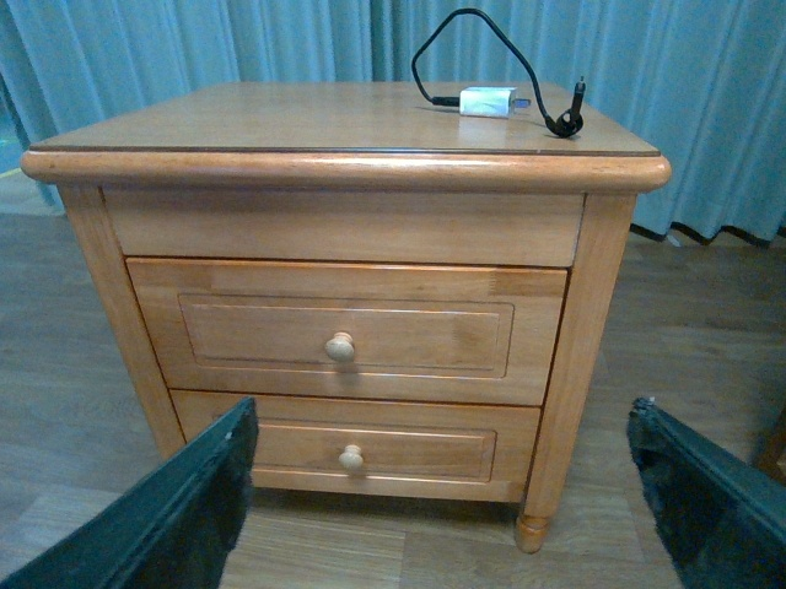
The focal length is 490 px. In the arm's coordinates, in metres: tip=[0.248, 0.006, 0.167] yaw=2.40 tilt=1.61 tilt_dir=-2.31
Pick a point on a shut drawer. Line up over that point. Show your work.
Shut drawer: pixel (346, 333)
Going straight down, the gripper lands: below the picture
Gap right in the picture ≈ -0.056 m
Gap up in the picture ≈ 0.295 m
Picture right, in the arm's axes = (cos(yaw), sin(yaw)) = (cos(2.40), sin(2.40)) = (-0.737, 0.675)
Picture up, in the arm's axes = (-sin(yaw), cos(yaw)) = (-0.675, -0.737)
Move = gap right × picture right + gap up × picture up = -0.056 × (-0.737, 0.675) + 0.295 × (-0.675, -0.737) = (-0.158, -0.255) m
New position = tip + move = (0.248, 0.006) + (-0.158, -0.255) = (0.090, -0.249) m
Distance to move = √((-0.158)² + (-0.255)²) = 0.300 m
Lined up before moving (within 0.02 m)? 0.300 ≥ 0.02, so no
